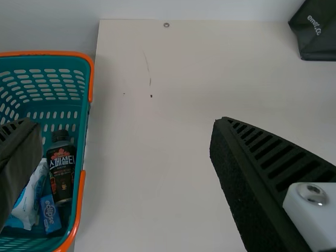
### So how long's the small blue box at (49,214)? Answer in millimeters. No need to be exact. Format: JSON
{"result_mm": 75}

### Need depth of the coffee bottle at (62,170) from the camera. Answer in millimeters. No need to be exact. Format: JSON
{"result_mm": 499}

